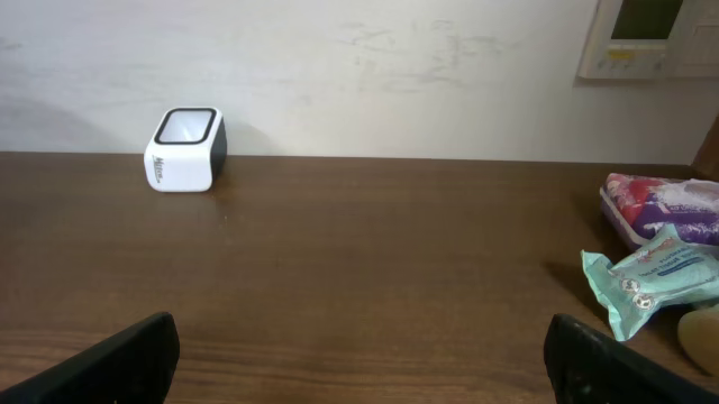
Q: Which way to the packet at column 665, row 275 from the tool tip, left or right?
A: Right
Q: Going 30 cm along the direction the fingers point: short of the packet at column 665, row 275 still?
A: No
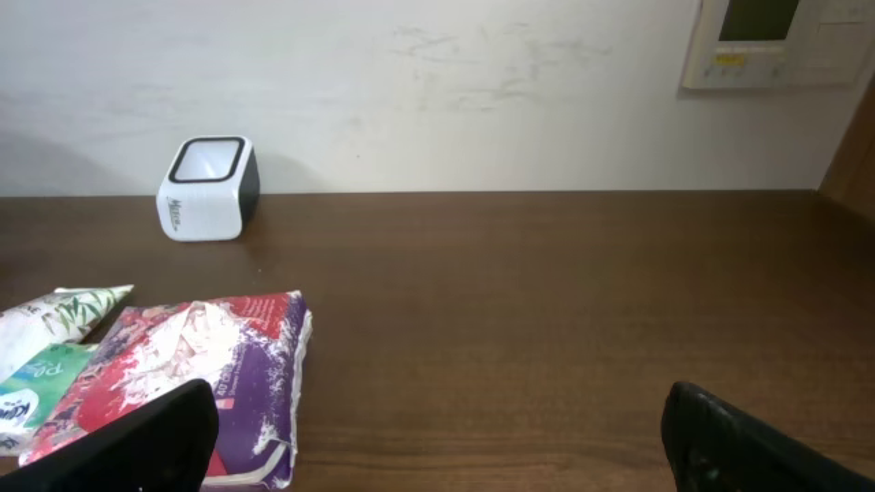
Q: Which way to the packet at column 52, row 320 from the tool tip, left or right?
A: Left
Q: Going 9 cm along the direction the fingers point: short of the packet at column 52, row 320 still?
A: Yes
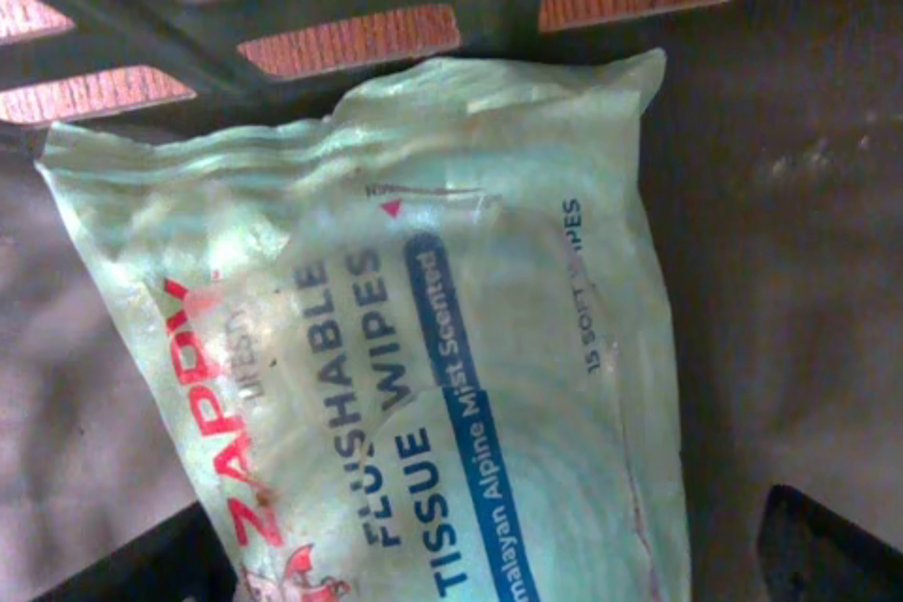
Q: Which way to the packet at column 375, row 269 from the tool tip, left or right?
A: Left
